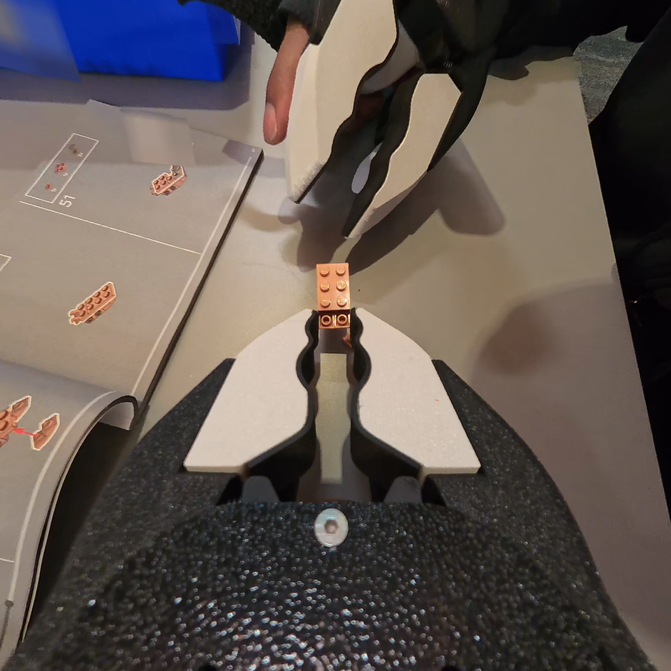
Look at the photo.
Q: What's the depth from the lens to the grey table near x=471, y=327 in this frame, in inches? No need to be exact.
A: 7 in
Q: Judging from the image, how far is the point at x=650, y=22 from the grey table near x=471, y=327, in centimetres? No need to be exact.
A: 33 cm
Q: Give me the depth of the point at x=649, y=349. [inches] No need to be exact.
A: 7 in
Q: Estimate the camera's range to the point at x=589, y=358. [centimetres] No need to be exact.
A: 18 cm
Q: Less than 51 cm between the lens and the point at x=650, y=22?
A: yes
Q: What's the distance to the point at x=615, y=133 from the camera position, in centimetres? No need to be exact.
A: 22 cm
